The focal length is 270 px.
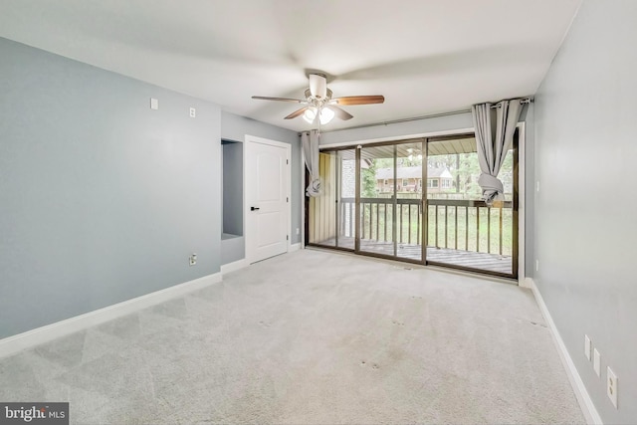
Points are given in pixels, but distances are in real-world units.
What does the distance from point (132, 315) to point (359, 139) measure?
13.1ft

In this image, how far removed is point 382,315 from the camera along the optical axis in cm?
260

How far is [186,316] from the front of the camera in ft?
8.57

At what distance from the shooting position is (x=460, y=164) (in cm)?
407

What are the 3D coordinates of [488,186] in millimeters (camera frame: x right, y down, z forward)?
(2183, -333, 3451)

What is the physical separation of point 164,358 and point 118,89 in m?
2.49

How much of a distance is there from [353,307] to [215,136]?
8.97 feet

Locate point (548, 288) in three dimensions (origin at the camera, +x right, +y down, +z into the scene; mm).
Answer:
(2090, 686, 2434)

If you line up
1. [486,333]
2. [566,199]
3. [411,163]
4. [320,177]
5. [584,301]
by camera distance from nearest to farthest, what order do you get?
[584,301], [566,199], [486,333], [411,163], [320,177]

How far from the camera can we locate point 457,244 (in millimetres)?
4824

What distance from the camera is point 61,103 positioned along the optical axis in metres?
2.25

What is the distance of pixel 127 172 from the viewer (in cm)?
269

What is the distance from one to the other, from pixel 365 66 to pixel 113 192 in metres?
2.67

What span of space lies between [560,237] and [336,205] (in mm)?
3571

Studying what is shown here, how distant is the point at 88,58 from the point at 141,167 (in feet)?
3.28

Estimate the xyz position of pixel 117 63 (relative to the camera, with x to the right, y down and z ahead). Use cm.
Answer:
(-179, -134, 240)

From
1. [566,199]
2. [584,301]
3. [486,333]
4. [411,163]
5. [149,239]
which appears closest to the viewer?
[584,301]

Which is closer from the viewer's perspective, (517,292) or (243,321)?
(243,321)

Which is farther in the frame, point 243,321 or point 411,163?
point 411,163

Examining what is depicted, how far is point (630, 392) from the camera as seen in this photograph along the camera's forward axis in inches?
40.3

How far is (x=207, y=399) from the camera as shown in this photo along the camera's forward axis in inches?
60.6

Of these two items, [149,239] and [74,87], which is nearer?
[74,87]

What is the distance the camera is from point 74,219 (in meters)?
2.34
